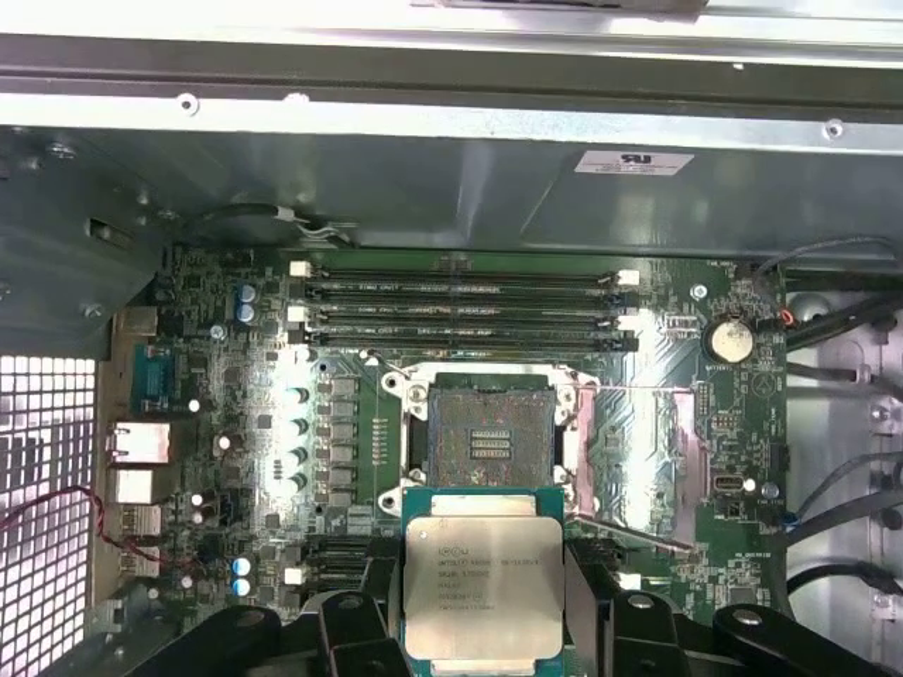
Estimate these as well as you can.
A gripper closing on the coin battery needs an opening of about 2.3 cm.
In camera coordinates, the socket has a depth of 26.1 cm.
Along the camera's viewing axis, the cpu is 14.5 cm out.
